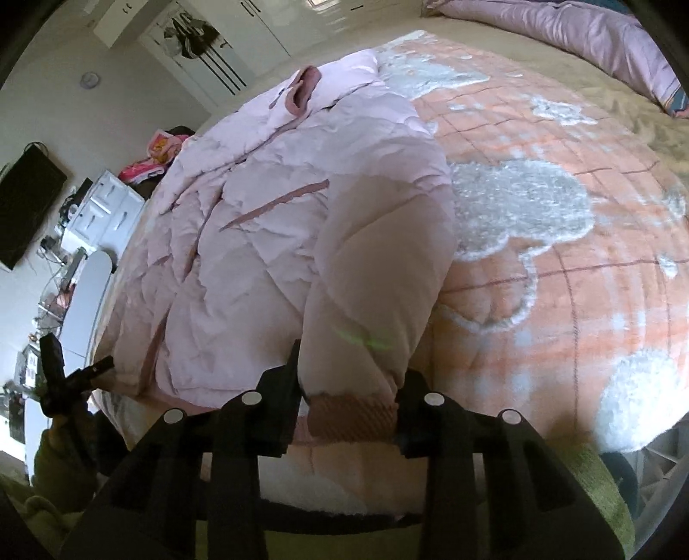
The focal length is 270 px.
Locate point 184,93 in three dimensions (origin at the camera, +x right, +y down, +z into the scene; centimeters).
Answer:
(-197.0, -236.2, 220.2)

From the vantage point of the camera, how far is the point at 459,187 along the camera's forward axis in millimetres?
162

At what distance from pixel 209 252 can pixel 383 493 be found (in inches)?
9.82

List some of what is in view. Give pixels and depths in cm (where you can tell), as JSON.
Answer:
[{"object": "dark screen", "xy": [26, 207]}, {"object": "sleeve", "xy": [379, 276], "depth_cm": 10.1}]

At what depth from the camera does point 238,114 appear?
0.370 metres

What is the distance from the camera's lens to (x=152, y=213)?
62.9 centimetres

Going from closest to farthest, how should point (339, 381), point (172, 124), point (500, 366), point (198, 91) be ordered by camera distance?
point (339, 381) → point (500, 366) → point (172, 124) → point (198, 91)

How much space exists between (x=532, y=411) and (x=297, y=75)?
0.464m

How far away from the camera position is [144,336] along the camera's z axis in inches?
9.48

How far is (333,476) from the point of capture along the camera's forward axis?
0.119m

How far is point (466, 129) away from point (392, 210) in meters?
0.147

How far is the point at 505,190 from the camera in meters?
0.140

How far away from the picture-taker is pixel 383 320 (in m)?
0.091

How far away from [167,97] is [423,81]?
3.273 metres

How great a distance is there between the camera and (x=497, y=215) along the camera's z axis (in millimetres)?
136

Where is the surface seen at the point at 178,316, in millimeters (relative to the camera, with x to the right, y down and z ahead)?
(-147, 30, 203)

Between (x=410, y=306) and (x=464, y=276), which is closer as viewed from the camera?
(x=410, y=306)

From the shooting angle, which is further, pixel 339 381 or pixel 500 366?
pixel 500 366
